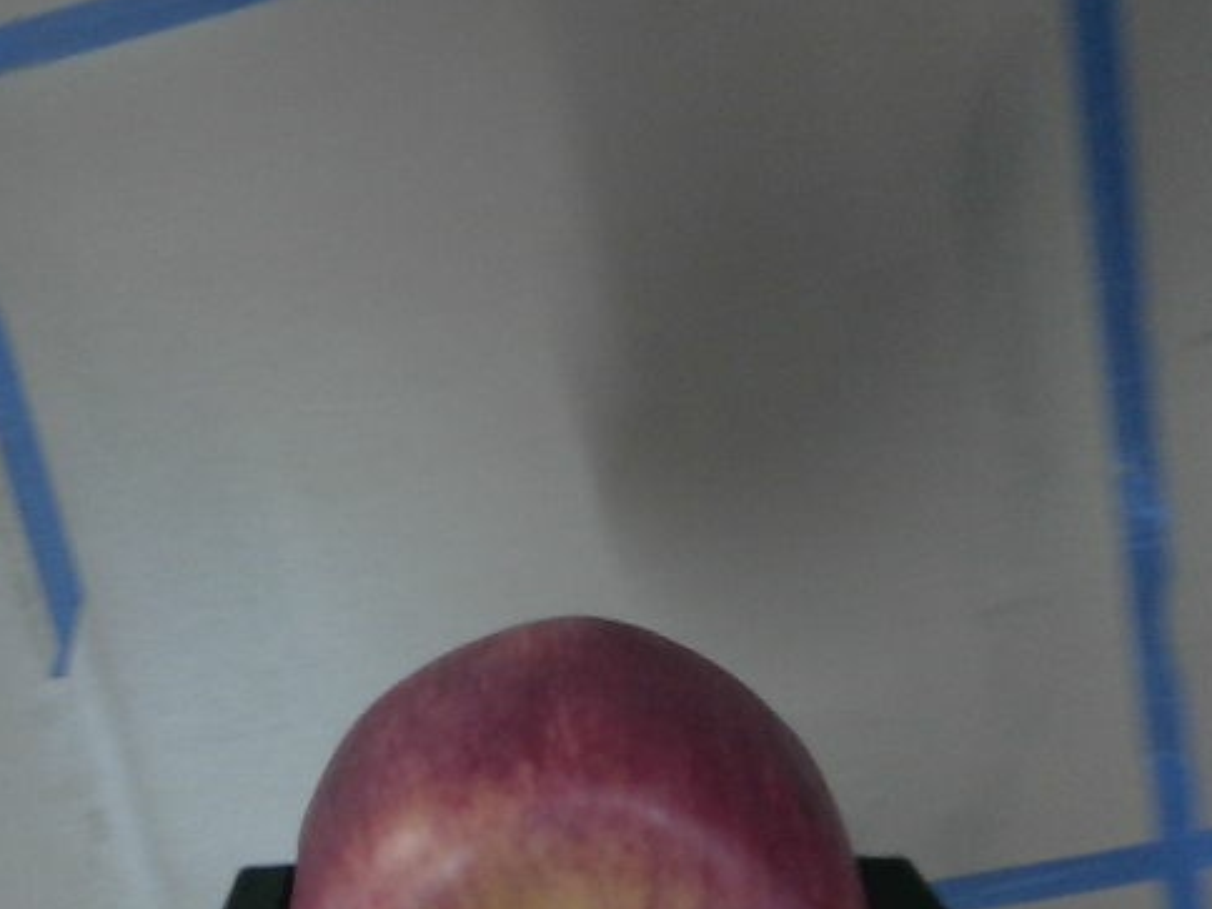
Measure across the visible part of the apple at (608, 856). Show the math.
Actual span ≈ 6.4 cm
Opposite edges: (299, 856), (852, 856)
Span in the image = 852 - 299 = 553 px
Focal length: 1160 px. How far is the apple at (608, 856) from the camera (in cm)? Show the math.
Depth = focal length · actual span / span in the image = 1160 · 6.4 / 553 = 13.4 cm
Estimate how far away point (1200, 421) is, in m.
0.264
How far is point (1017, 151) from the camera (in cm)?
25.4
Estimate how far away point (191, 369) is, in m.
0.277
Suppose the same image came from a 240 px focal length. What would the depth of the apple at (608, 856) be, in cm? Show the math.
Depth = focal length · actual span / span in the image = 240 · 6.4 / 553 = 2.8 cm
